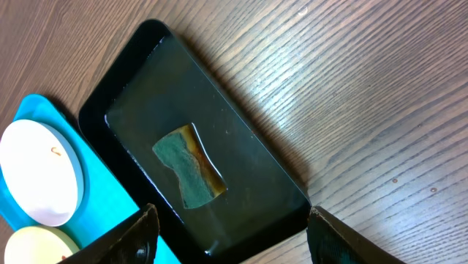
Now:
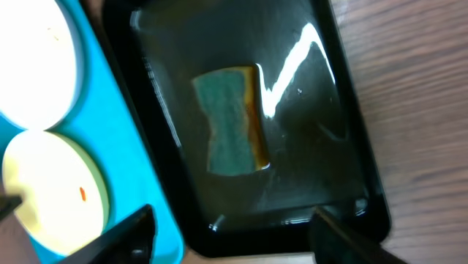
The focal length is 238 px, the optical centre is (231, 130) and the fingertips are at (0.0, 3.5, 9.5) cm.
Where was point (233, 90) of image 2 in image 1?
[178, 146]
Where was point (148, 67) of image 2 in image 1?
[125, 148]
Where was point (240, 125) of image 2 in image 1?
[193, 167]
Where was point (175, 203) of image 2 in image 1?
[171, 241]
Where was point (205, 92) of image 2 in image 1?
[162, 154]
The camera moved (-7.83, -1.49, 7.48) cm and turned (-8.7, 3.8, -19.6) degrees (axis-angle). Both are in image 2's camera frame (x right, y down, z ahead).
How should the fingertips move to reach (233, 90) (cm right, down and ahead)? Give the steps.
Same point in image 1: (178, 146)
Lens distortion: small
Without the rotation = (178, 146) rotated by (8.7, -3.8, 19.6) degrees = (165, 89)
Disparity in x = 165 - 233 = -68 px
Pixels from centre = 165 - 231 = -66 px
Depth = (focal length · move right - pixels from centre · move ahead) / disparity = (238 · (-7.83) - (-66) · 7.48) / (-68) = (-1863.54 - (-493.68)) / (-68) = -1369.86 / (-68) = 20.1 cm
Right of the camera = (x - centre x) · depth / focal length = (233 - 231) · 20.1 / 238 = 0.2 cm
Down from the camera = (y - centre y) · depth / focal length = (90 - 130) · 20.1 / 238 = -3.4 cm
From the fingertips = (right, down, depth) - fingertips = (0.2, -3.4, 20.1) - (0.0, 3.5, 9.5) = (0.2, -6.9, 10.6) cm
Between the fingers? no
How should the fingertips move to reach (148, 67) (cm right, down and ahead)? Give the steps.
Same point in image 1: (125, 148)
Lens distortion: small
Without the rotation = (125, 148) rotated by (8.7, -3.8, 19.6) degrees = (111, 71)
Disparity in x = 111 - 148 = -37 px
Pixels from centre = 111 - 231 = -120 px
Depth = (focal length · move right - pixels from centre · move ahead) / disparity = (238 · (-7.83) - (-120) · 7.48) / (-37) = (-1863.54 - (-897.6)) / (-37) = -965.94 / (-37) = 26.1 cm
Right of the camera = (x - centre x) · depth / focal length = (148 - 231) · 26.1 / 238 = -9.1 cm
Down from the camera = (y - centre y) · depth / focal length = (67 - 130) · 26.1 / 238 = -6.9 cm
From the fingertips = (right, down, depth) - fingertips = (-9.1, -6.9, 26.1) - (0.0, 3.5, 9.5) = (-9.1, -10.4, 16.6) cm
Between the fingers? no
